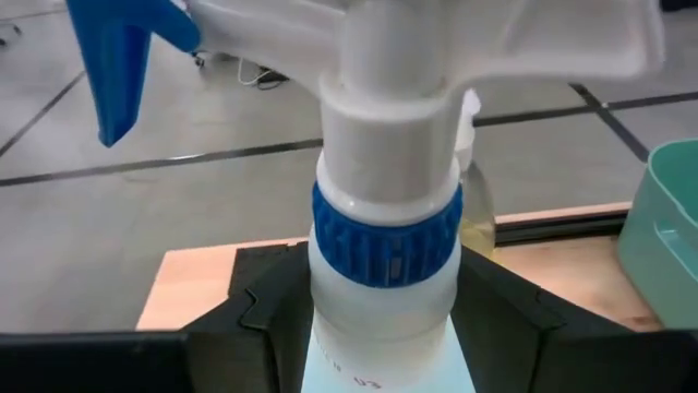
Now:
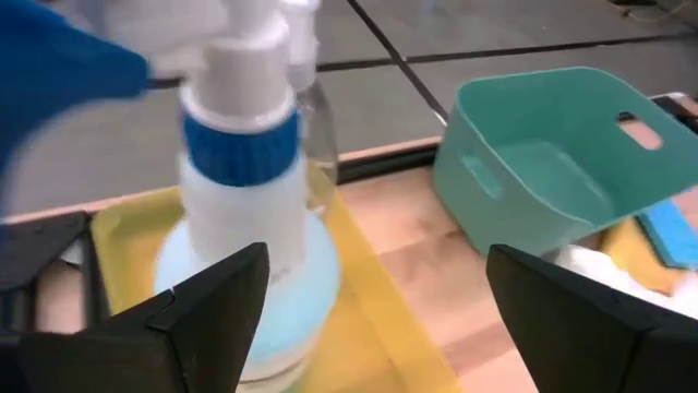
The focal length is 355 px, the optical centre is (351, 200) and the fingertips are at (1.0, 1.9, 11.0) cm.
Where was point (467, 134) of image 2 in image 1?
[663, 205]
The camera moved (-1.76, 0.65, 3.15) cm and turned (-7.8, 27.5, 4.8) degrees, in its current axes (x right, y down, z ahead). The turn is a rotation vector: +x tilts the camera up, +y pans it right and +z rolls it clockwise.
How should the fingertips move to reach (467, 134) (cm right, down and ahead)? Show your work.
In image 1: (663, 205)
Lens distortion: small, but there's too little parallax to triangulate reliably
Depth by eye: about 33.6 cm
Right of the camera = (x - centre x) * depth / focal length = (467 - 351) * 33.6 / 355 = 11.0 cm
Down from the camera = (y - centre y) * depth / focal length = (134 - 200) * 33.6 / 355 = -6.2 cm
From the fingertips = (right, down, depth) - fingertips = (11.0, -6.2, 33.6) - (1.0, 1.9, 11.0) = (10.0, -8.1, 22.6) cm
Is that point where the fingertips would close? no
